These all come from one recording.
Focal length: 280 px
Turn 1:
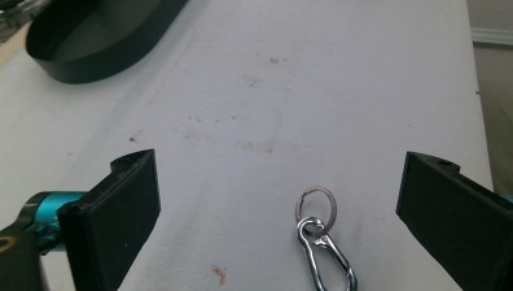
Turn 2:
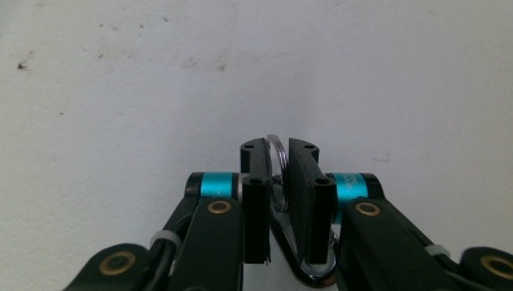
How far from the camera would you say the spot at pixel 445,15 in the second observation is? 136 millimetres.
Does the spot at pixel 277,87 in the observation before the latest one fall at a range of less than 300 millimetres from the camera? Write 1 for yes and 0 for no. 1
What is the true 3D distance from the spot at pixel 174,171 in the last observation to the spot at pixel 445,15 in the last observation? 149 millimetres.
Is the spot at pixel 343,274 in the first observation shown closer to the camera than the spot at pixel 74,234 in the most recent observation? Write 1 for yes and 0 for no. 0
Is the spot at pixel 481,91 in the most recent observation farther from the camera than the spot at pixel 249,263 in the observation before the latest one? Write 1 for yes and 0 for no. 0
